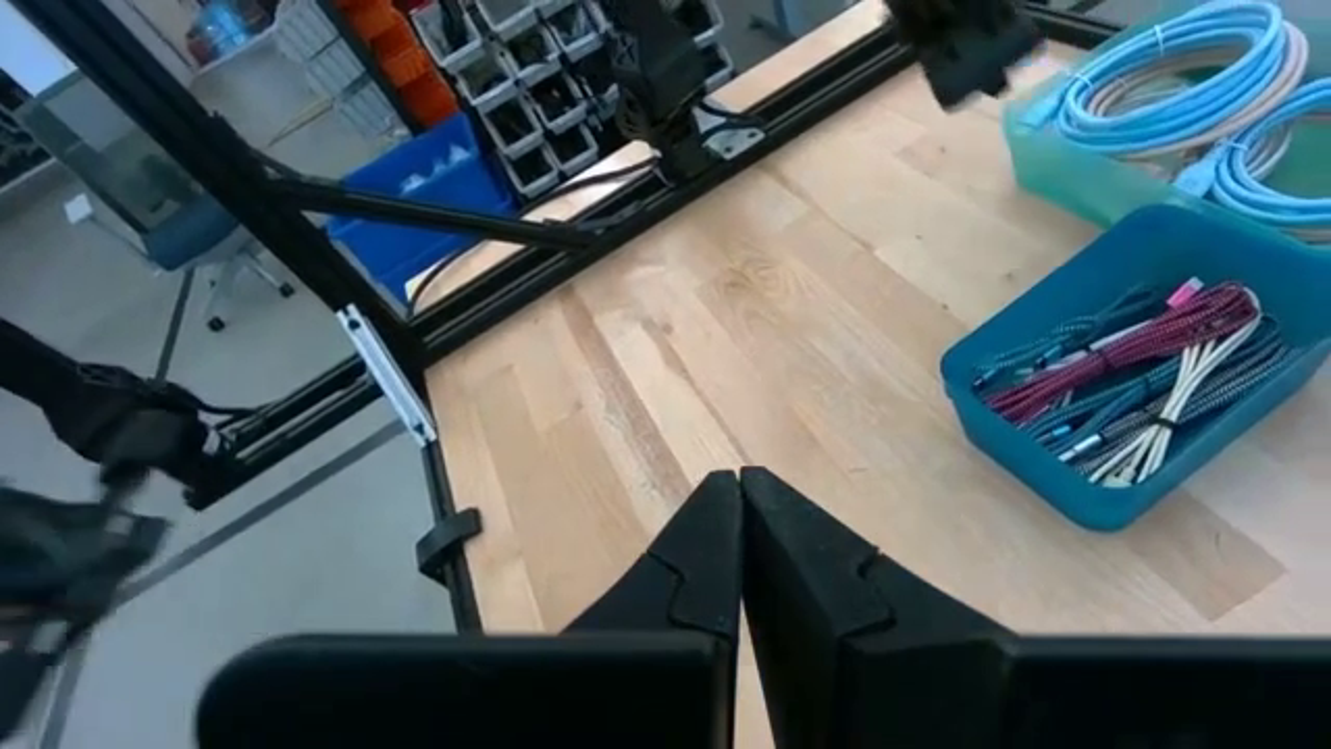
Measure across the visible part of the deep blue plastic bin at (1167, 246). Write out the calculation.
True size ≈ 19.6 cm
Edges: (1003, 465), (1285, 245)
Apparent size = sqrt((1285 - 1003)^2 + (465 - 245)^2) = 358 px
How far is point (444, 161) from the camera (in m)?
2.434
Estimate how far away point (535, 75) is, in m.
2.245
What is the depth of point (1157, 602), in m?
0.348
